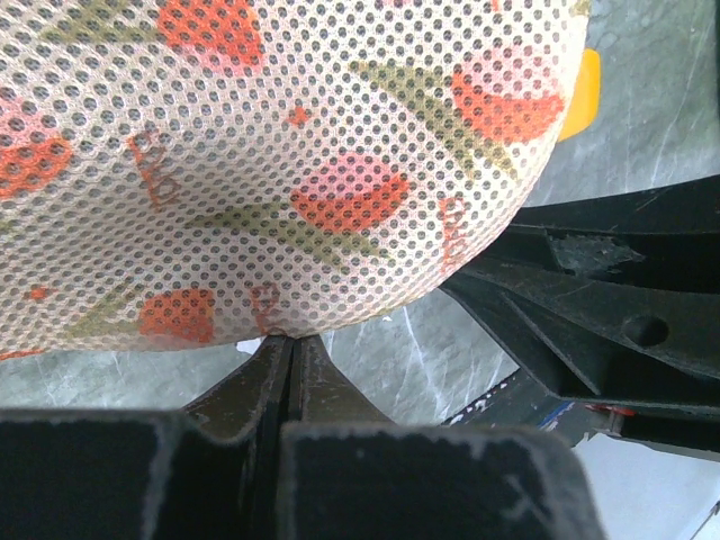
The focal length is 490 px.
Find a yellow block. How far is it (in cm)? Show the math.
Pixel: (583, 109)
Edge pixels: (575, 134), (598, 55)
Span in pixels = √((598 − 575)² + (134 − 55)²) = 82 px
Real span ≈ 4.1 cm
Distance from the camera = focal length × real span ÷ span in pixels = 490 × 4.1 ÷ 82 = 24.5 cm
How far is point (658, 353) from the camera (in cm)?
11.6
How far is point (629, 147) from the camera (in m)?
0.322
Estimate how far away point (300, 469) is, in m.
0.032
